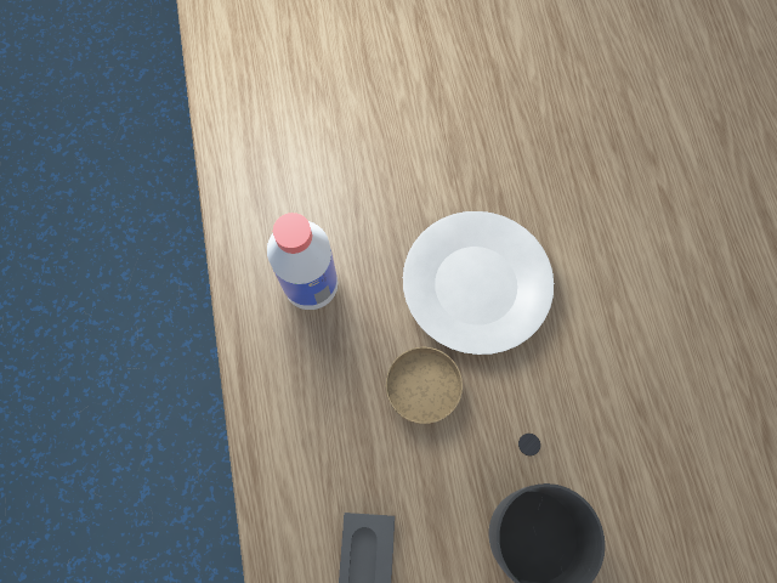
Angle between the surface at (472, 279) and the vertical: 90°
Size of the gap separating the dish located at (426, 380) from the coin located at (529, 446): 6.6 centimeters
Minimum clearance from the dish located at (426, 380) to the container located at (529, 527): 8.5 centimeters
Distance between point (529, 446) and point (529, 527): 7.0 centimeters
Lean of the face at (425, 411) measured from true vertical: 90°
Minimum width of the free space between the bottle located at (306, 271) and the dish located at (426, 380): 8.8 centimeters
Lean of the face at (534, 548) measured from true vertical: 90°
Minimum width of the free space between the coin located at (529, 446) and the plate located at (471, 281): 7.8 centimeters
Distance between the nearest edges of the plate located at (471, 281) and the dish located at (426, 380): 0.7 centimeters
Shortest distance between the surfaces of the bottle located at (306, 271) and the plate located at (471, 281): 6.4 centimeters
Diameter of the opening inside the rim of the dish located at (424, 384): 6.8 centimeters
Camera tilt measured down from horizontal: 72°
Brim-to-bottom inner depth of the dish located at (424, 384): 1.4 centimeters
